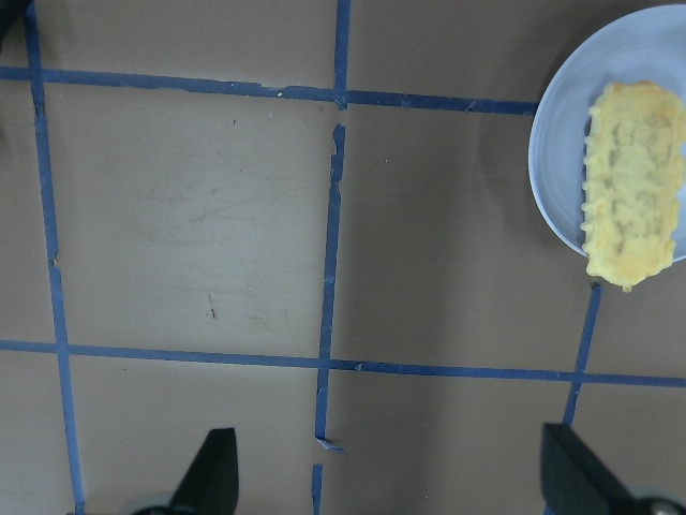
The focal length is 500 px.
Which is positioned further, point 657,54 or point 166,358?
point 166,358

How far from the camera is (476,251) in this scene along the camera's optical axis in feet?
1.424

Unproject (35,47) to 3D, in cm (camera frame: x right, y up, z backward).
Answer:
(-23.9, 16.3, -38.1)

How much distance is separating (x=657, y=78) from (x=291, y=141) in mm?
295

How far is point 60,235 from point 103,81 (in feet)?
0.446

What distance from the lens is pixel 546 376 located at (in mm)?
471

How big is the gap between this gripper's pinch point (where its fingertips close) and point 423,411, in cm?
33.8

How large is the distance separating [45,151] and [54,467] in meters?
0.312

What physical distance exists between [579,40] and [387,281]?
24.5cm

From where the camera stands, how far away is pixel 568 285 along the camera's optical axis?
0.445 metres

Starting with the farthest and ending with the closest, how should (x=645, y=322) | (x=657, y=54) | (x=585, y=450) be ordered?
(x=645, y=322) > (x=657, y=54) > (x=585, y=450)

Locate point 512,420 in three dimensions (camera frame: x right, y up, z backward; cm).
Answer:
(16.3, -15.6, -48.4)

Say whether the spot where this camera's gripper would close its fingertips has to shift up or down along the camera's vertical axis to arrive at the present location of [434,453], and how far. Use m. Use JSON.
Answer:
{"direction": "down", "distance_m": 0.135}

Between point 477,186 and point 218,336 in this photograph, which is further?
point 218,336

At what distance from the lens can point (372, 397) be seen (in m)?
0.475

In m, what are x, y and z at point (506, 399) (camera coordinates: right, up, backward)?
(0.154, -0.135, -0.478)

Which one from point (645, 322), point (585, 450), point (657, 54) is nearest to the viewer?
point (585, 450)

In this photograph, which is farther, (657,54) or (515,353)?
(515,353)

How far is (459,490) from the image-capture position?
0.508m

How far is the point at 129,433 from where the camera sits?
0.484 meters

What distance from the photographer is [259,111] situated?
397mm

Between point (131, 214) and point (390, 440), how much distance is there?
0.320 m

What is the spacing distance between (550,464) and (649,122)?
1.152 feet

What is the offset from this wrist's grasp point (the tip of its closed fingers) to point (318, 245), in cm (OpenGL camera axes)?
(-3.6, 7.0, -27.0)

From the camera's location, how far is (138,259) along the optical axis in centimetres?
43.2

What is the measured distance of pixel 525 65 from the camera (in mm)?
390

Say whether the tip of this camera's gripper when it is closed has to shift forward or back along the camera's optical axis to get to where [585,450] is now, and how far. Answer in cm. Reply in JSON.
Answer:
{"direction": "back", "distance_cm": 3.4}
